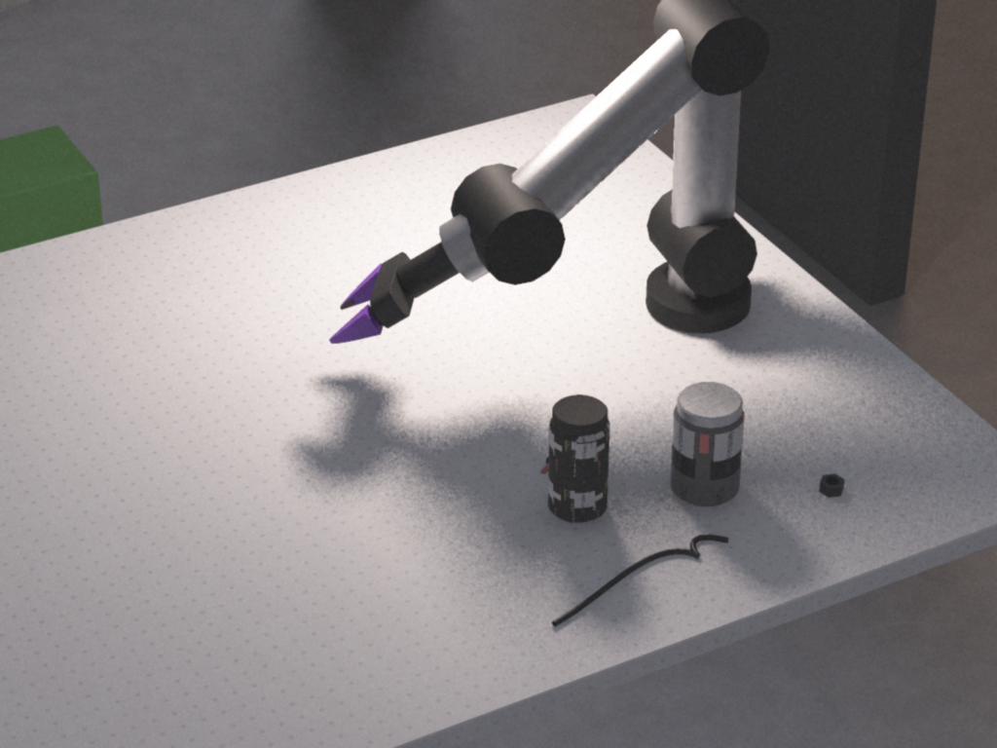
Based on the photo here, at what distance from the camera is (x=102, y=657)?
2748 mm

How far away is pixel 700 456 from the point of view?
2.918 metres

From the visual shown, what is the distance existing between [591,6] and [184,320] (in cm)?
289.9

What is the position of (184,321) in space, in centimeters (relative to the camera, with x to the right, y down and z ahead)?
(-39.1, -6.5, 326.9)

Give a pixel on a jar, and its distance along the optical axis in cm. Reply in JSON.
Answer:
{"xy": [707, 444], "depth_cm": 290.7}

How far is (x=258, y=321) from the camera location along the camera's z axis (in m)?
3.270

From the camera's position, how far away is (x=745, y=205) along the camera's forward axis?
5.278 metres

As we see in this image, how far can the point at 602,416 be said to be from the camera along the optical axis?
2873 mm

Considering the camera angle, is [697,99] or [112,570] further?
[697,99]

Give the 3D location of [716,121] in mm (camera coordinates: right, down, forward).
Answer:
(258, -299, 3108)

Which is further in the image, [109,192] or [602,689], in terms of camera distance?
[109,192]

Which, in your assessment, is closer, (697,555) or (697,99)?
(697,555)

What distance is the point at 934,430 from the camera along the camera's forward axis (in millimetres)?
3087

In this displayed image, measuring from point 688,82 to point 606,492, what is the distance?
49.4cm

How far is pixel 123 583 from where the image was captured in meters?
2.848

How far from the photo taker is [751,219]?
5.235 meters

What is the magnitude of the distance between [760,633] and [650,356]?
3.618 feet

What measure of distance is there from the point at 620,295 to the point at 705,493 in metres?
0.449
